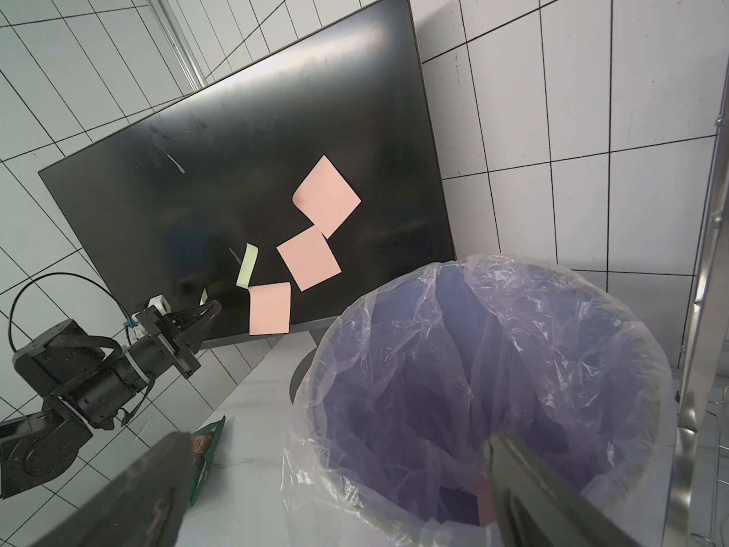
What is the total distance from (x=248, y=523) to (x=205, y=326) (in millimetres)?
310

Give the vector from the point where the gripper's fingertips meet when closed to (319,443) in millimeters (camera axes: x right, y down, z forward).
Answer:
(-27, 65, 127)

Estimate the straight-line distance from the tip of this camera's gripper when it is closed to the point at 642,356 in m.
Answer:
0.204

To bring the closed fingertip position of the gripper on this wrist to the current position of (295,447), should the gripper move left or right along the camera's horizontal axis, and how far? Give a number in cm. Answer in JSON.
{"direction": "left", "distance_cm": 4.5}

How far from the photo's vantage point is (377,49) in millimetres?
351

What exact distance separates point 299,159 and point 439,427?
0.384 meters

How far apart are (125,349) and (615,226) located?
64.7cm

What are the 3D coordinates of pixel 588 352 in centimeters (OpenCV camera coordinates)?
(17.2, 5.6, 25.1)

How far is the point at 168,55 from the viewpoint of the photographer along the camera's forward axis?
67.7 cm

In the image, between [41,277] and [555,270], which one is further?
[41,277]

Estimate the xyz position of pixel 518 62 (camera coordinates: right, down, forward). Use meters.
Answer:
(0.182, -0.234, 0.379)

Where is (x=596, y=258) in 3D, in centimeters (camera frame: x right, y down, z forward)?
(32.5, -2.0, 46.0)

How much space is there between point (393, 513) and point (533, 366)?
0.192 meters

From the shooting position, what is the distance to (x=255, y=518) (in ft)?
1.560

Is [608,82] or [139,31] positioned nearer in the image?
[608,82]

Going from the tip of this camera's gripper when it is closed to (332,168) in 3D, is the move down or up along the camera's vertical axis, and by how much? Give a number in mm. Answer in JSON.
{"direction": "up", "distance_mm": 182}

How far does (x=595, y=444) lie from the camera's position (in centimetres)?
26.1

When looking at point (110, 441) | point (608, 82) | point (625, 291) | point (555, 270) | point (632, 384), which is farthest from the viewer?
point (110, 441)

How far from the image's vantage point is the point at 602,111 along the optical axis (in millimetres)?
368

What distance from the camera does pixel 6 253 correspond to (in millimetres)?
482

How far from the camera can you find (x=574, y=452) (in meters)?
0.309

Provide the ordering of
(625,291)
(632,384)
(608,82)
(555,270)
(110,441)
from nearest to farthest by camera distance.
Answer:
(632,384) → (555,270) → (608,82) → (625,291) → (110,441)

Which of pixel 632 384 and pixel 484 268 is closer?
pixel 632 384

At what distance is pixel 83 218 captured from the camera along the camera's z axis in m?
0.499

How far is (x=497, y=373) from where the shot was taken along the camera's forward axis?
1.202 feet

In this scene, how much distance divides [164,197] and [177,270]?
12.1cm

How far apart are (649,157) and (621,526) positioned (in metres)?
0.375
